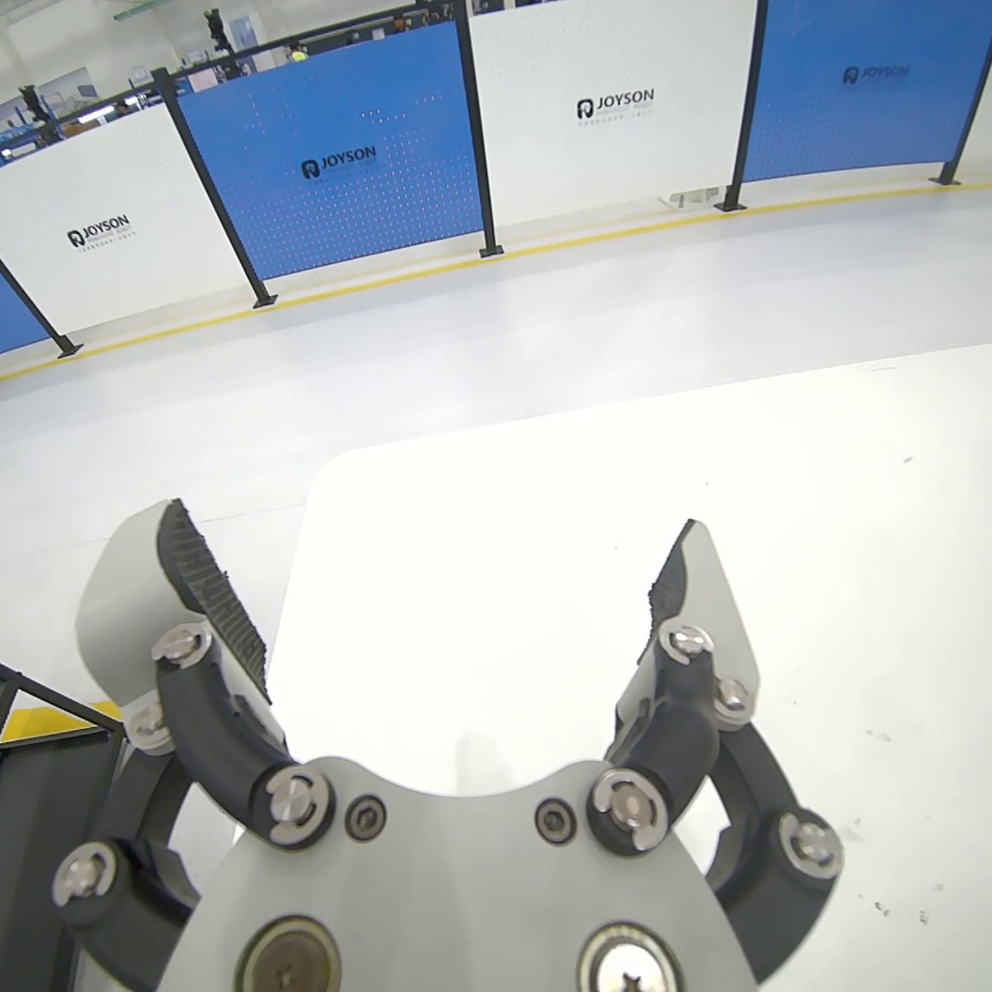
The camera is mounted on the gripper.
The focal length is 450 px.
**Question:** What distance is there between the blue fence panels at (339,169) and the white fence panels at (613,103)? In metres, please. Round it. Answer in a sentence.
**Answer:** My estimate is 1.4 m.

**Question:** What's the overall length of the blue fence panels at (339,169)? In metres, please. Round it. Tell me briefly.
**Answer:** Around 1.4 m, longest side.

